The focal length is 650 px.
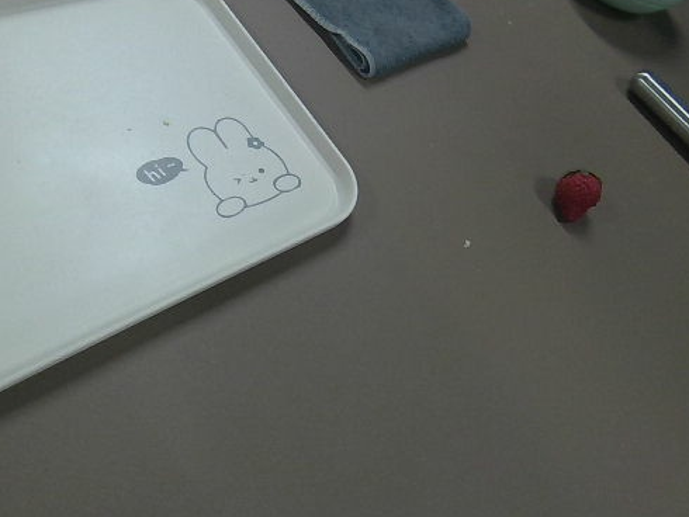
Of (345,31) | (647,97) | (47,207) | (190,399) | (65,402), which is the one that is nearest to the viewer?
(65,402)

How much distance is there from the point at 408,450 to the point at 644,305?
0.222 m

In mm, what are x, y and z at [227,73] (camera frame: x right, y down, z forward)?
(-76, -120, 426)

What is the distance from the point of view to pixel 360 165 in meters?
0.430

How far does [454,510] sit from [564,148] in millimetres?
303

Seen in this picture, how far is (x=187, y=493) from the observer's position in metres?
0.295

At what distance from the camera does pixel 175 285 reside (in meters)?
0.341

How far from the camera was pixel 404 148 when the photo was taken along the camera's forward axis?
45.1 centimetres

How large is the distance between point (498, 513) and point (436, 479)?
0.038 m

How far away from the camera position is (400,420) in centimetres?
35.0

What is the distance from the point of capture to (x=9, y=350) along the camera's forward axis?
297 millimetres

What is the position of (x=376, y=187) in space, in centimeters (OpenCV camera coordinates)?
(2.0, -4.6, 42.5)

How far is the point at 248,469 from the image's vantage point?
309 mm

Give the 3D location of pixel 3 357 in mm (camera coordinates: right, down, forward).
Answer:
(-155, 45, 294)

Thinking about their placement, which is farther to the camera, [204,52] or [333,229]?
[204,52]

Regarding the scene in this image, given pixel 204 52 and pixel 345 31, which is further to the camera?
pixel 345 31

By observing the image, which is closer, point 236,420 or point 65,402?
point 65,402

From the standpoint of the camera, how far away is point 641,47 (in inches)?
24.76

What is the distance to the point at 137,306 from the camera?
1.078 feet

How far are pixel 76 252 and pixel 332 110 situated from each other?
197mm

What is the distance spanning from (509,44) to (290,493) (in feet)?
1.365

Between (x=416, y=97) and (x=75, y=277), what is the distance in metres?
0.276

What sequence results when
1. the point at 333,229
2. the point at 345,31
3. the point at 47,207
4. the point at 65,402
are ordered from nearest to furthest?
1. the point at 65,402
2. the point at 47,207
3. the point at 333,229
4. the point at 345,31
